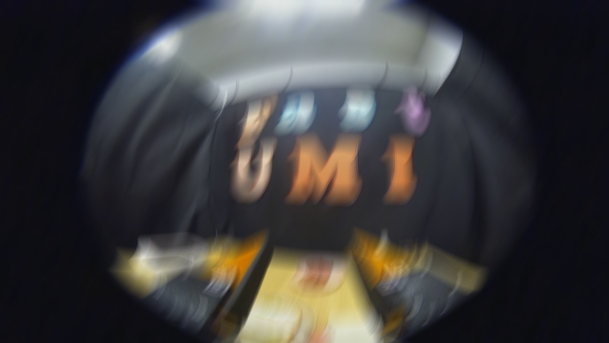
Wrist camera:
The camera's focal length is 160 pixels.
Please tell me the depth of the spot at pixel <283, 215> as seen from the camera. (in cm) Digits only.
85.9

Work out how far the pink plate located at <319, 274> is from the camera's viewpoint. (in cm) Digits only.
47.7

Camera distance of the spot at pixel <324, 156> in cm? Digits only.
85.0

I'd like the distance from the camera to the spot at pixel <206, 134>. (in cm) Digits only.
107.3

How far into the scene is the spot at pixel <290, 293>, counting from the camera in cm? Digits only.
36.3

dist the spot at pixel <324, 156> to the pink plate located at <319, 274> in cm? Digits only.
66.6

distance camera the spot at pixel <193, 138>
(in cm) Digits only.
94.8

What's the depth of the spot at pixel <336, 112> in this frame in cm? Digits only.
88.1

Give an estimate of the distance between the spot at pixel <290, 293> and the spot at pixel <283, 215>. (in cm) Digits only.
53.5

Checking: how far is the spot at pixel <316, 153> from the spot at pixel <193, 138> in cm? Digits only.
97.2

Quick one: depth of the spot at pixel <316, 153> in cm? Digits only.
85.6

